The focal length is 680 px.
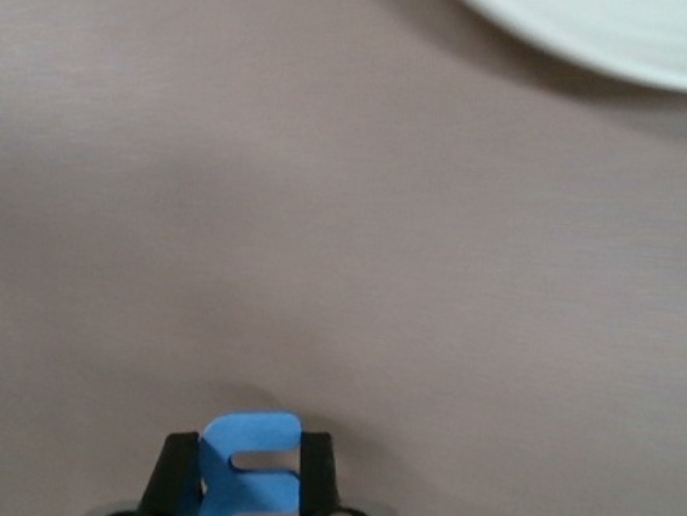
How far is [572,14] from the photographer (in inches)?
6.24

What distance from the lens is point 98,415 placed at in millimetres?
180

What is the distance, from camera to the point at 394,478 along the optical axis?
18.0cm

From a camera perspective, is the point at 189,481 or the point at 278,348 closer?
the point at 189,481

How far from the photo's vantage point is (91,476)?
0.591 feet

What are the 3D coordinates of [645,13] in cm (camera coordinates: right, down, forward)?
(7.2, -5.9, 16.4)

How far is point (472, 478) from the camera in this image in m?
0.180

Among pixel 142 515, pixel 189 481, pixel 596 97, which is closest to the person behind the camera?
pixel 142 515

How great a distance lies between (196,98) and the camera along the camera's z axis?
0.587 feet

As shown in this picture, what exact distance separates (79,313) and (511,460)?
12.0cm

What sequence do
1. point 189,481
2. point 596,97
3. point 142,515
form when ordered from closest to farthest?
point 142,515 → point 189,481 → point 596,97

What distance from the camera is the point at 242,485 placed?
5.98 inches

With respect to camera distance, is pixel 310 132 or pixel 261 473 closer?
pixel 261 473

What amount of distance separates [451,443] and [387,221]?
0.196 feet

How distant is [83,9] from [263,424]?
12.1cm

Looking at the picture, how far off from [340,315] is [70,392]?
7.6cm

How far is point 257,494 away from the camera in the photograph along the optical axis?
0.499 feet

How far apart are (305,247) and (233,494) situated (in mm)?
64

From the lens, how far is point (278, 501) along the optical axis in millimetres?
153

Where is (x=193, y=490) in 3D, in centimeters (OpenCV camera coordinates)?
(-3.2, 5.0, 14.5)

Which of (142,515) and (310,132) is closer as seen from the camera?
(142,515)

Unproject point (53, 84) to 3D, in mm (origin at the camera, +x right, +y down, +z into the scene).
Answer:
(-80, -48, 179)

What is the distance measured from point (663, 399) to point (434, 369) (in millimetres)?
58
